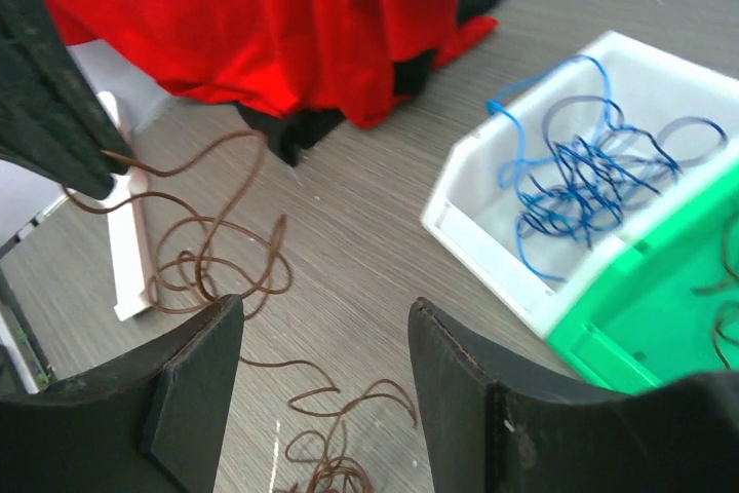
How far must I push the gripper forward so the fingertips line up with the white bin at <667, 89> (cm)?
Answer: 18.0
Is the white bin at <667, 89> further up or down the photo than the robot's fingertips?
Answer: up
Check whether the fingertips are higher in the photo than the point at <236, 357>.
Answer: yes
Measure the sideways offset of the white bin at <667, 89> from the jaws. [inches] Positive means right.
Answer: 8.7
